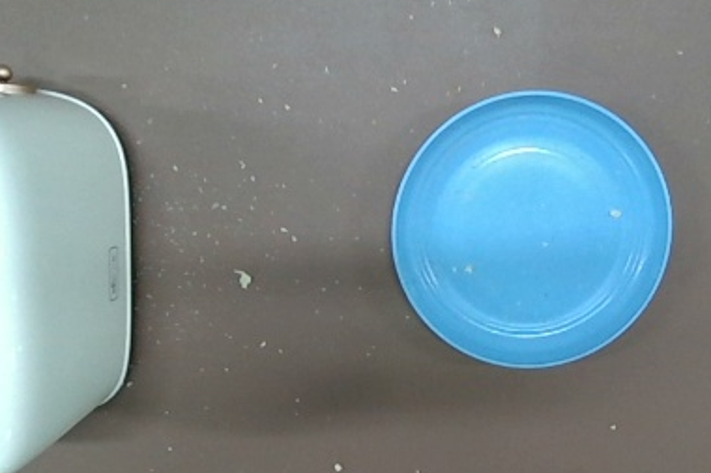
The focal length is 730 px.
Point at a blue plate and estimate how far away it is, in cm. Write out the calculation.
Pixel: (532, 212)
Opposite edges: (393, 229), (670, 229)
Size in the image = 670 - 393 = 277 px
Physical size ~ 19.8 cm
Distance = focal length * physical size / size in the image = 730 * 19.8 / 277 = 52.2 cm
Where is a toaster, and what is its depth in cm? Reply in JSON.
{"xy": [4, 165], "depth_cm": 37.2}
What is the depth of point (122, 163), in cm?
49.9
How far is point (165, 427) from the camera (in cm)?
57.0
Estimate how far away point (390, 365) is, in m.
0.56
